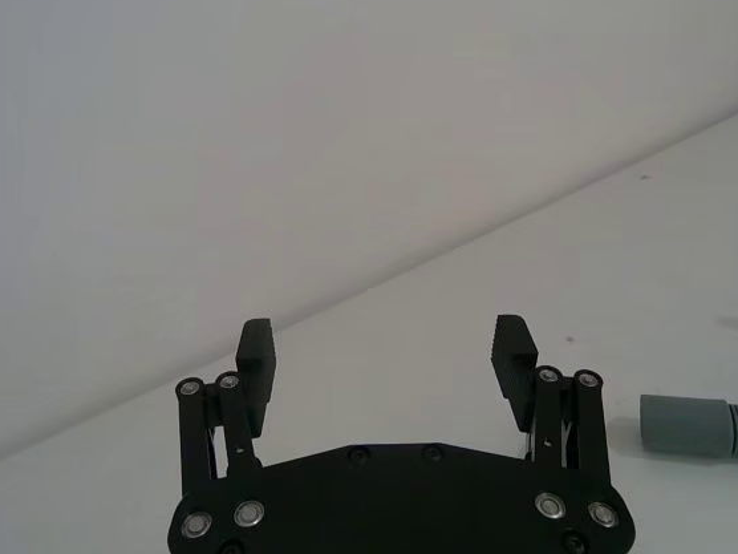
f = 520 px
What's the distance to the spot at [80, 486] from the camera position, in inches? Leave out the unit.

10.7

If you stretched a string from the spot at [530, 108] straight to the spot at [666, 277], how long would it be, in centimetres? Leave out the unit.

17.9

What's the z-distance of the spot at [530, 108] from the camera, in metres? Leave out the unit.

0.446

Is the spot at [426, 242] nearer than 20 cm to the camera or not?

nope

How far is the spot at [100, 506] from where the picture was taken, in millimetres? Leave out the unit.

260

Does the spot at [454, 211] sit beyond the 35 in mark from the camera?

nope

